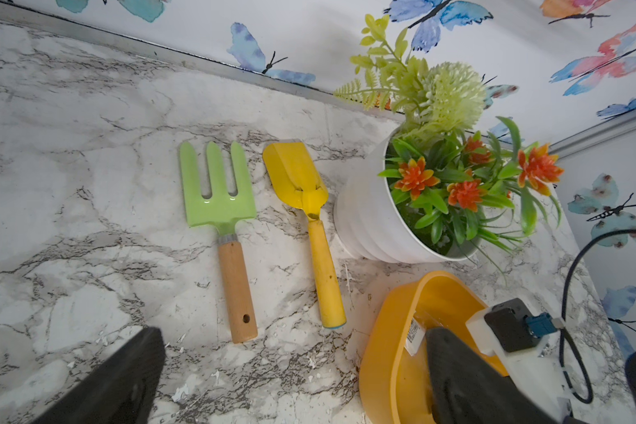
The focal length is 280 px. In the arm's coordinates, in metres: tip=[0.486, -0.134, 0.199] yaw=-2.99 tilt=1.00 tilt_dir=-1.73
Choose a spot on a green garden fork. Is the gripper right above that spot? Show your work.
Green garden fork: pixel (216, 186)
Going straight down, the gripper lands at: (204, 331)
Offset right in the picture ≈ -0.007 m (as if seen from straight overhead; perspective puts the point's pixel right of the landing spot)
Offset up in the picture ≈ 0.127 m
Picture right, in the arm's axes = (cos(yaw), sin(yaw)) = (cos(-2.99), sin(-2.99)) = (-0.989, -0.151)
Picture up, in the arm's axes = (-sin(yaw), cos(yaw)) = (0.151, -0.989)
Move = offset right · picture right + offset up · picture up = -0.007 · (-0.989, -0.151) + 0.127 · (0.151, -0.989) = (0.026, -0.125) m
New position = tip + move = (0.486, -0.134) + (0.026, -0.125) = (0.512, -0.259) m
Distance to move = √(0.026² + (-0.125)²) = 0.128 m
Lined up (within 0.02 m)? 0.128 ≥ 0.02, so no
